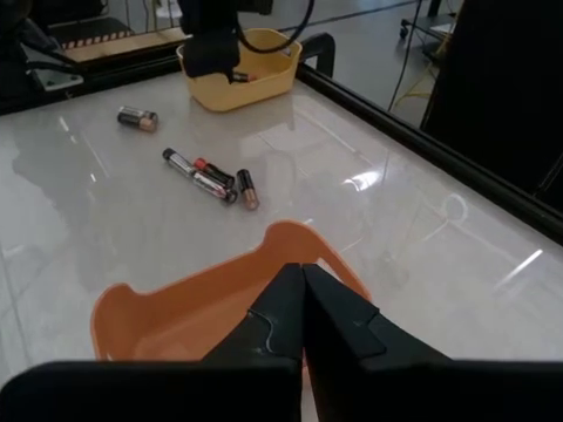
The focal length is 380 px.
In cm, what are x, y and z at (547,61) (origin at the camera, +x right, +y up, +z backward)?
(86.9, 49.0, -128.6)

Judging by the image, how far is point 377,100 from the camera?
228.1 cm

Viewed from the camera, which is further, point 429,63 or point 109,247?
point 429,63

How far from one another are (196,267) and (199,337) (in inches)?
2.61

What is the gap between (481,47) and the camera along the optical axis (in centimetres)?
140.7

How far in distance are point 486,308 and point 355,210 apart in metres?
0.139

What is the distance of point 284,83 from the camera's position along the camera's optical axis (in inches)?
20.82

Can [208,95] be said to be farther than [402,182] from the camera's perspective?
Yes

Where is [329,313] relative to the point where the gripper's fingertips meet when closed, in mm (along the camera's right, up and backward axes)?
(4, 0, 36)

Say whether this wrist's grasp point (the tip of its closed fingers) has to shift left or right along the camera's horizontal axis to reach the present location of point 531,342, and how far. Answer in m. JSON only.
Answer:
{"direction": "right", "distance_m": 0.181}

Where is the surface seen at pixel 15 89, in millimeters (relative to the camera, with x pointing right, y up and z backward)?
(-344, 157, -473)

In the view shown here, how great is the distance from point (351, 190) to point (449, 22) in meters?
3.228

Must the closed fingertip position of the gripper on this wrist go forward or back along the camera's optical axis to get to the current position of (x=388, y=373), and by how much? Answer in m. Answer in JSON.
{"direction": "back", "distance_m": 0.061}

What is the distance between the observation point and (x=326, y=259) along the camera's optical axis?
265 mm

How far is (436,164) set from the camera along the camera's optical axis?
0.439m

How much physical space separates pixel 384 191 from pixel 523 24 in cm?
125.6

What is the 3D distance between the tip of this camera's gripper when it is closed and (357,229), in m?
0.264

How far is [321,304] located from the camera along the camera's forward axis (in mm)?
78

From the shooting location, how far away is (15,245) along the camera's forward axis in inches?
12.86

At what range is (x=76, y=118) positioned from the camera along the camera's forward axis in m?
0.480

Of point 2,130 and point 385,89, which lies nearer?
point 2,130

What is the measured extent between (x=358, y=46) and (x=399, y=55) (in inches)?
12.31

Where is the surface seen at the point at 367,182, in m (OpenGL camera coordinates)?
(0.092, 0.031, -0.414)

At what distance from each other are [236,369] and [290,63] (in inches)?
21.41

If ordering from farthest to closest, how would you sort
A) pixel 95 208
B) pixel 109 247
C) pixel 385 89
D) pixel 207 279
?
pixel 385 89 → pixel 95 208 → pixel 109 247 → pixel 207 279

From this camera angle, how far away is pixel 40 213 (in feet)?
1.169

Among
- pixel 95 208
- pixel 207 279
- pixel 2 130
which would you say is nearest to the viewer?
pixel 207 279
